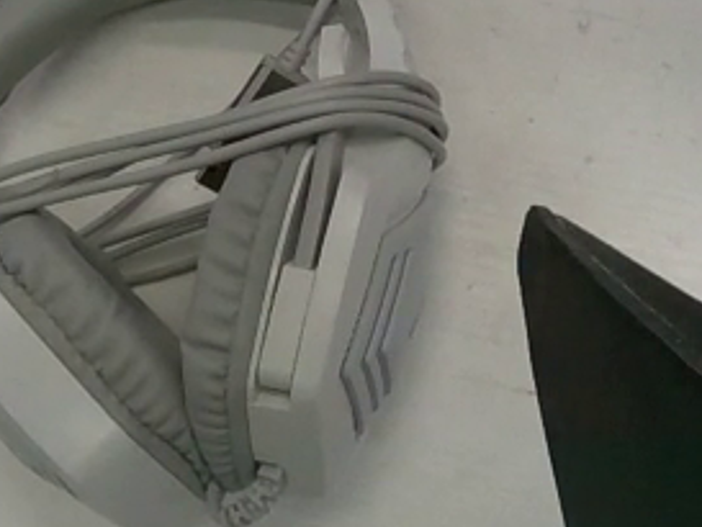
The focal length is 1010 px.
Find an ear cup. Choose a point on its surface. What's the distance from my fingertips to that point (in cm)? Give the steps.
Where the fingertips would meet: at (248, 237), depth ~ 14.9 cm
Ear cup: at (253, 201), depth ~ 26.7 cm
Ahead = object depth - fingertip depth = 26.7 - 14.9 = 11.8 cm
Right of the fingertips ~ -0.4 cm
Down from the fingertips ~ 0.4 cm
Straight-line distance = sqrt(ahead**2 + right**2 + down**2) = sqrt(11.8**2 + (-0.4)**2 + 0.4**2) = 11.8 cm
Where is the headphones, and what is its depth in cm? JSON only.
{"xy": [168, 425], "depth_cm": 27.0}
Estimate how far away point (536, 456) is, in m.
0.33
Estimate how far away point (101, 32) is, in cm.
40.1
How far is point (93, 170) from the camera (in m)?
0.29
